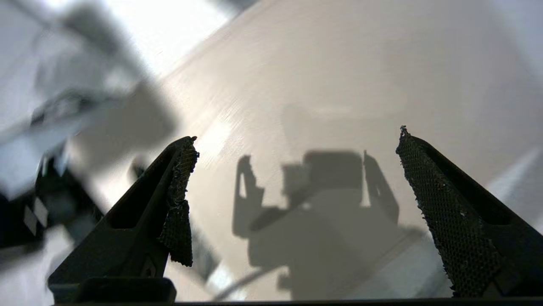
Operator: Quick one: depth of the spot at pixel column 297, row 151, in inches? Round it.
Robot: 9
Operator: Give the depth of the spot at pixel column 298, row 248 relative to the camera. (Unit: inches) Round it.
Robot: 9
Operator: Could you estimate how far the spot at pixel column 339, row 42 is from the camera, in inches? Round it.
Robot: 9
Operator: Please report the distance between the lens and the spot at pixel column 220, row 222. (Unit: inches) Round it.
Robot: 9
